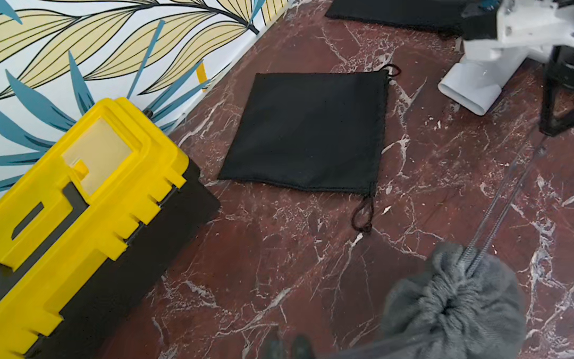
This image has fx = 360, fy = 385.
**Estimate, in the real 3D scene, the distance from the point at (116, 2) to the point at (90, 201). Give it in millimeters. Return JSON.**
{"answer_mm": 304}

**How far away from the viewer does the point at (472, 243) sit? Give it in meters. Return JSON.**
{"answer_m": 0.438}

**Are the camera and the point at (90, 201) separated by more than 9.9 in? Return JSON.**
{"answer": true}

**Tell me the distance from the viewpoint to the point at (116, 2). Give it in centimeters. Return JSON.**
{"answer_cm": 53.2}

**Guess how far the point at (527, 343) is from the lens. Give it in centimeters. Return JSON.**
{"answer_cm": 38.5}

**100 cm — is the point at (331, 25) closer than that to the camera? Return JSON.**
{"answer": true}

